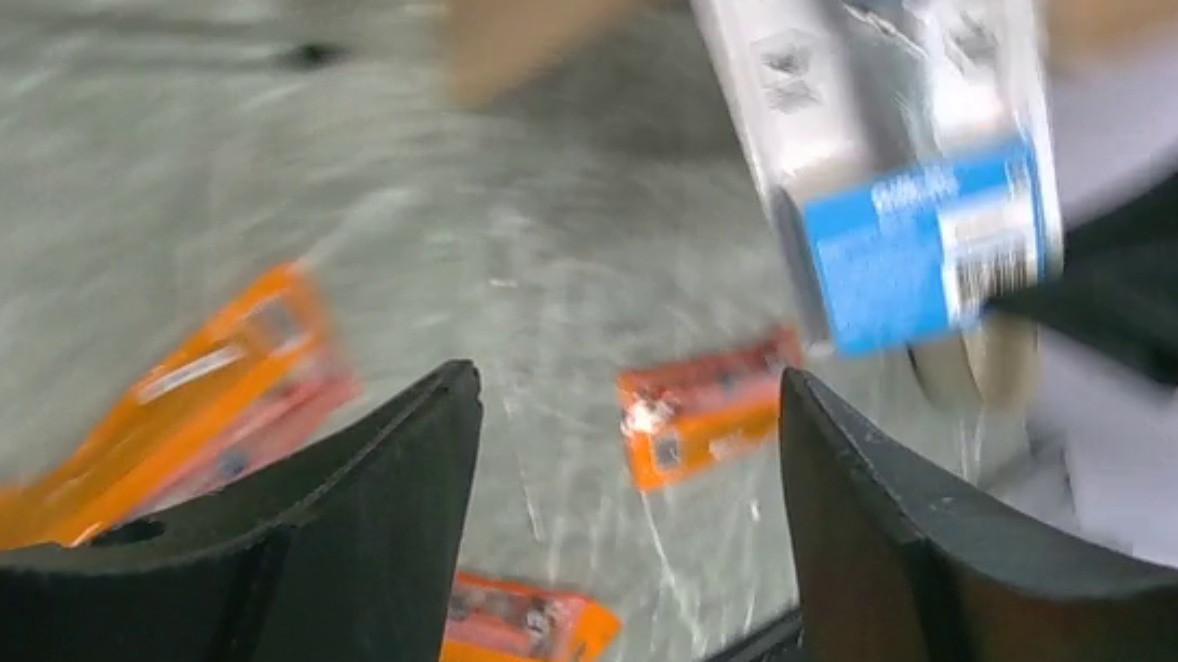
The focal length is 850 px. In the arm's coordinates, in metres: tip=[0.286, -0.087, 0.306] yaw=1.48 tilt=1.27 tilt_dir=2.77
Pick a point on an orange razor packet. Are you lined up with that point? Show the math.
Orange razor packet: pixel (519, 652)
Going straight down, the gripper lands at: (215, 459)
Gap right in the picture ~ 0.155 m
Gap up in the picture ~ -0.086 m
Picture right, in the arm's axes = (cos(yaw), sin(yaw)) = (cos(1.48), sin(1.48)) = (0.091, 0.996)
Picture up, in the arm's axes = (-sin(yaw), cos(yaw)) = (-0.996, 0.091)
Move = gap right * picture right + gap up * picture up = 0.155 * (0.091, 0.996) + (-0.086) * (-0.996, 0.091) = (0.100, 0.147) m
New position = tip + move = (0.286, -0.087) + (0.100, 0.147) = (0.386, 0.060) m
Length of the move = sqrt(0.100**2 + 0.147**2) = 0.178 m
Lined up (within 0.02 m)? 0.178 >= 0.02, so no
